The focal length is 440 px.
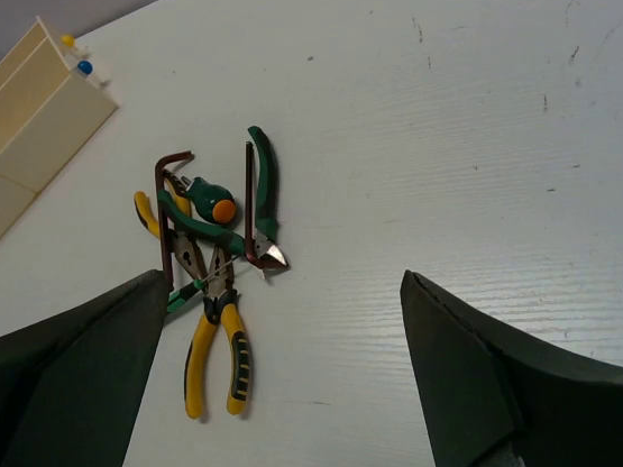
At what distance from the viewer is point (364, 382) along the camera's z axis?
292 mm

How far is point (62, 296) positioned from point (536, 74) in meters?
0.506

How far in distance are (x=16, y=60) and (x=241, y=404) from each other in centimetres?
66.0

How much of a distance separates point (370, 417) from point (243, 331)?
117mm

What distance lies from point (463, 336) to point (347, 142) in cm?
30.0

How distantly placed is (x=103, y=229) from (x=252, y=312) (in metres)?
0.243

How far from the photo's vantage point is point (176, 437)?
1.125 feet

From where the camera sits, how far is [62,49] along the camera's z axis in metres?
0.586

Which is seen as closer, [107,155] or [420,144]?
[420,144]

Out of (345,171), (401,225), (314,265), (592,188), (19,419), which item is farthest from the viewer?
(345,171)

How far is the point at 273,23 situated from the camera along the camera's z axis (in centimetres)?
49.4

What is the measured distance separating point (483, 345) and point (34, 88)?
74.1 centimetres

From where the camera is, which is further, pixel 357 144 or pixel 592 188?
pixel 357 144

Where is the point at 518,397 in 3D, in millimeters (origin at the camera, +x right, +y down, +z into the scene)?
(34, 27, 72)

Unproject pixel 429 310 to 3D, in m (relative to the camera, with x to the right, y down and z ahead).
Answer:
(0.032, 0.021, 0.120)

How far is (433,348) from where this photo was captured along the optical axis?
0.116 m

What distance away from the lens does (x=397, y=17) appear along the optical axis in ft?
1.333

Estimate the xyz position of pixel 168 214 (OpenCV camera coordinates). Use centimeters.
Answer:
(-13.3, -1.7, 40.8)

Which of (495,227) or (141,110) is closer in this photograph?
(495,227)

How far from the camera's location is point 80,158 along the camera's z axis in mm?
579

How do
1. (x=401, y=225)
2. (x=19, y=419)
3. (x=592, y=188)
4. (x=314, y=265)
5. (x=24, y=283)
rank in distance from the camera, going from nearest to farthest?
(x=19, y=419)
(x=592, y=188)
(x=401, y=225)
(x=314, y=265)
(x=24, y=283)

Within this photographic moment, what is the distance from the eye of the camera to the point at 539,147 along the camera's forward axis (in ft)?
0.978

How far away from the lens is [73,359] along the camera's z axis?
3.47 inches
